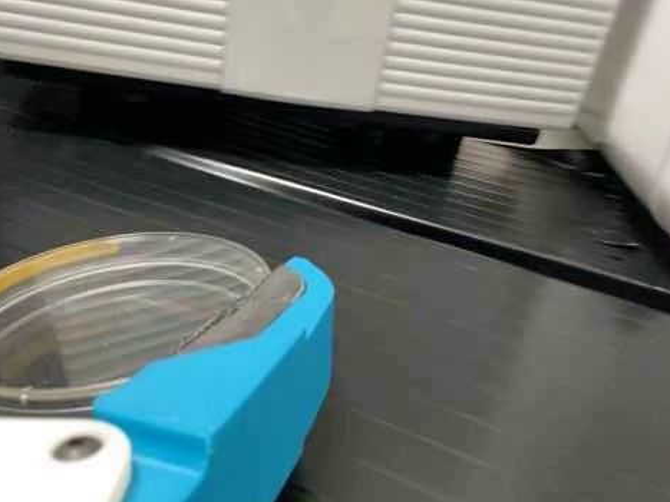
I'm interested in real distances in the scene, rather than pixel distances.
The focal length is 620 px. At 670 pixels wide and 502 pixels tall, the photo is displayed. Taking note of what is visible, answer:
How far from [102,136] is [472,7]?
0.668ft

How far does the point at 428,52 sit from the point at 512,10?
0.145 ft

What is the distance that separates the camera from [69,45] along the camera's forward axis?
296mm

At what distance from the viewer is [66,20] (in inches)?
11.43

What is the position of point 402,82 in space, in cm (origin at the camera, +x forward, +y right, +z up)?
(31.5, 3.4, 8.6)

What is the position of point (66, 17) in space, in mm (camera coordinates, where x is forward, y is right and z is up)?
(290, -127, 111)

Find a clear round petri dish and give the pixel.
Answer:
(93,316)

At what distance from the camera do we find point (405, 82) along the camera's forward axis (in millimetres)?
315

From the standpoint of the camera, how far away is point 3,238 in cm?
24.0

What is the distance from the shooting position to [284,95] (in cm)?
31.3

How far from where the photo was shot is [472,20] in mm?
302

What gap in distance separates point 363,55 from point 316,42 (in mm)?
25

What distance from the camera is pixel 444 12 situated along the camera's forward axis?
299 millimetres

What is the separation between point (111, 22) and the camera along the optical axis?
0.29 metres

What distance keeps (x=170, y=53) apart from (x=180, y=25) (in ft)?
0.05
